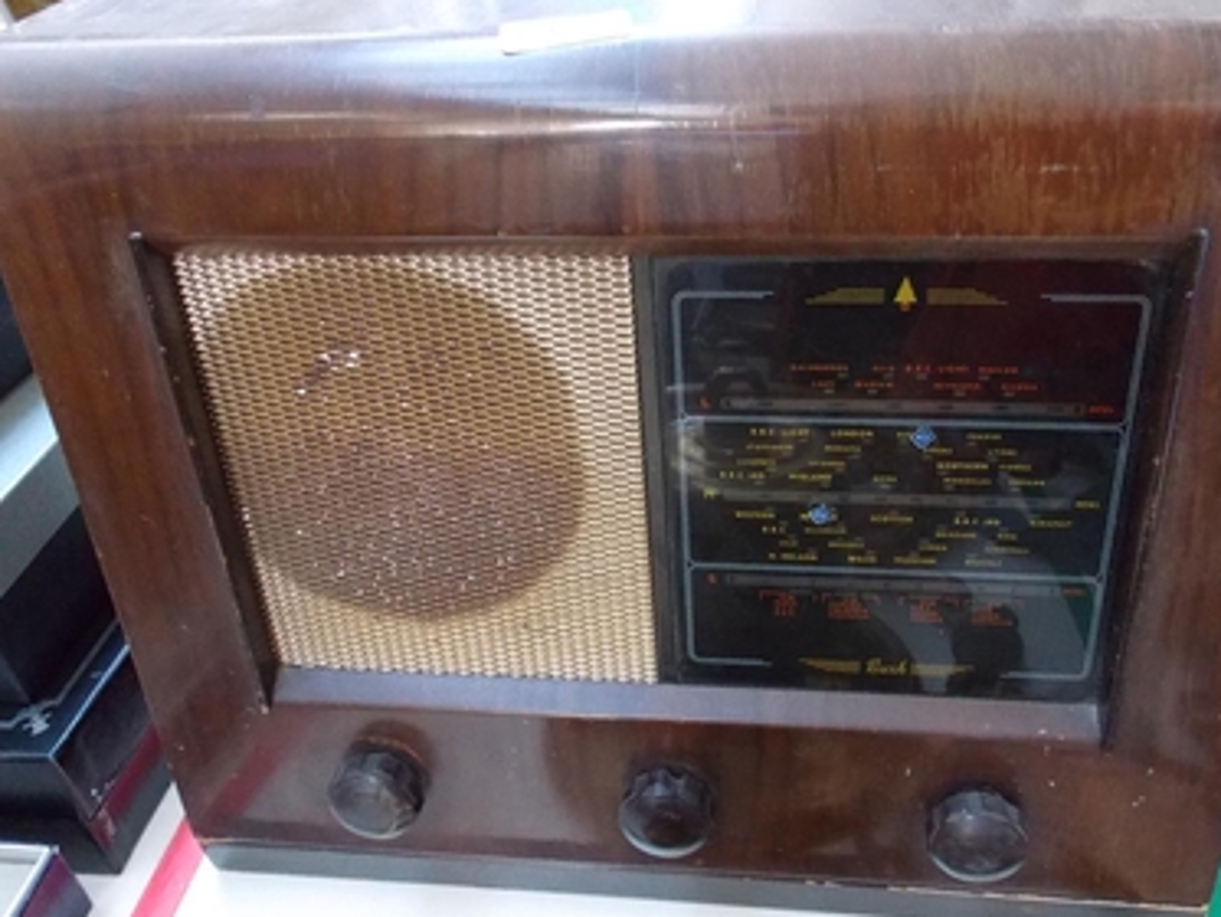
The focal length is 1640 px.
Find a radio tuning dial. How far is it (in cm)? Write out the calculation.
Location: (977, 836)
Edge pixels: (931, 820), (1026, 853)
Size in pixels = √((1026 - 931)² + (853 - 820)²) = 101 px
Physical size ≈ 3.7 cm
Distance from the camera = focal length × physical size / size in pixels = 1640 × 3.7 / 101 = 60.1 cm
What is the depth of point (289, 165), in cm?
52.6
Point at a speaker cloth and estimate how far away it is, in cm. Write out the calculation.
Location: (433, 453)
Edge pixels: (194, 247), (656, 666)
Size in pixels = √((656 - 194)² + (666 - 247)²) = 624 px
Physical size ≈ 22.5 cm
Distance from the camera = focal length × physical size / size in pixels = 1640 × 22.5 / 624 = 59.1 cm
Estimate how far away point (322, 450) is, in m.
0.596
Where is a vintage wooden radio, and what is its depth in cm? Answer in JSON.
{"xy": [705, 391], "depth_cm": 56.9}
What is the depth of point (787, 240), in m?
0.525
